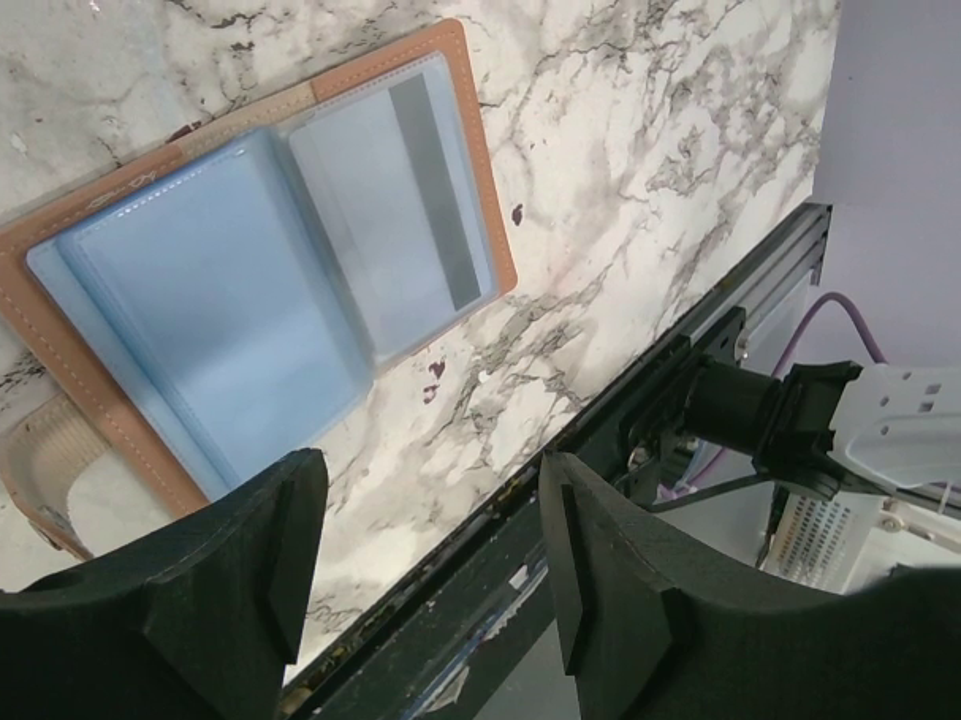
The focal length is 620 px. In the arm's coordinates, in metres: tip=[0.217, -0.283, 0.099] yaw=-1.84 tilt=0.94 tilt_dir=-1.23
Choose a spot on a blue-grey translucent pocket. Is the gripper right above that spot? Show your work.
Blue-grey translucent pocket: pixel (244, 291)
Where the gripper would land: (271, 392)
Error right in the picture ≈ -0.004 m
Error up in the picture ≈ 0.032 m
Picture right, in the arm's axes = (cos(yaw), sin(yaw)) = (cos(-1.84), sin(-1.84)) = (-0.266, -0.964)
Picture up, in the arm's axes = (-sin(yaw), cos(yaw)) = (0.964, -0.266)
Move = error right * picture right + error up * picture up = -0.004 * (-0.266, -0.964) + 0.032 * (0.964, -0.266) = (0.032, -0.005) m
New position = tip + move = (0.217, -0.283) + (0.032, -0.005) = (0.249, -0.288) m
Distance to move = sqrt(0.032^2 + (-0.005)^2) = 0.032 m
Lined up (within 0.02 m)? 0.032 >= 0.02, so no
